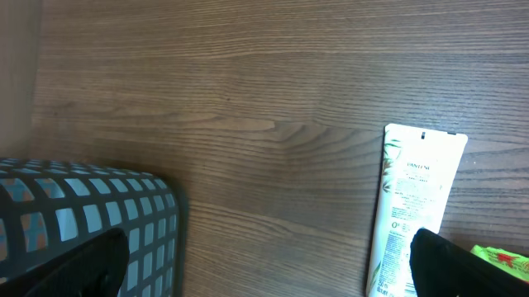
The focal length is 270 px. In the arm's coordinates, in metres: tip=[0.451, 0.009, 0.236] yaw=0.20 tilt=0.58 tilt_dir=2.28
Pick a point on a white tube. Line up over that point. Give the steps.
White tube: at (423, 152)
Going straight down, the gripper lands at: (325, 185)
Error right in the image ≈ 0.103 m
Error up in the image ≈ 0.039 m
Image right, in the arm's axes = (cos(yaw), sin(yaw)) = (cos(0.20), sin(0.20)) = (0.980, 0.199)
Image up, in the arm's axes = (-sin(yaw), cos(yaw)) = (-0.199, 0.980)
Move = error right × image right + error up × image up = 0.103 × (0.980, 0.199) + 0.039 × (-0.199, 0.980) = (0.093, 0.059) m
New position = tip + move = (0.451, 0.009) + (0.093, 0.059) = (0.544, 0.068) m
Length of the move = √(0.093² + 0.059²) = 0.110 m
Lined up to begin with (within 0.02 m)? 0.110 ≥ 0.02, so no
